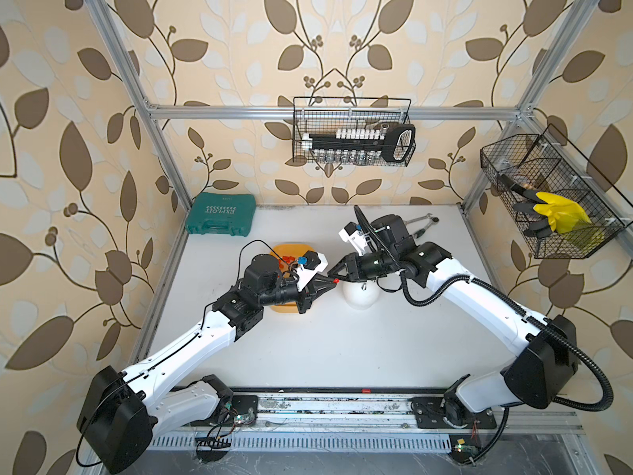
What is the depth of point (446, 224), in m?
1.17
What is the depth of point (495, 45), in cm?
80.5
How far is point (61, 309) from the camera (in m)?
0.65
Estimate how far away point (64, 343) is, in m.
0.65
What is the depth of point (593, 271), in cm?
71.8
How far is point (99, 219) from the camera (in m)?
0.76
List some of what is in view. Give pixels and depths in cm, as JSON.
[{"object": "yellow rubber glove", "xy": [563, 215], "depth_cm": 69.9}, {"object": "black pliers in basket", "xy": [539, 230], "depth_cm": 65.2}, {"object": "socket set holder rail", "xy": [396, 142], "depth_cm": 85.0}, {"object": "green plastic tool case", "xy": [234, 214], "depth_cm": 113.4}]
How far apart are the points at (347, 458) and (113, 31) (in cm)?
123.3
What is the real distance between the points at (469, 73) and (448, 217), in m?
0.54
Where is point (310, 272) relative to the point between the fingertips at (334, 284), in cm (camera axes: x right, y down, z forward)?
-5.8, -4.0, -8.9
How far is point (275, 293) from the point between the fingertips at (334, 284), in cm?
15.8
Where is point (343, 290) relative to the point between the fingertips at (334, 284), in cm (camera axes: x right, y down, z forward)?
4.7, 5.3, 20.8
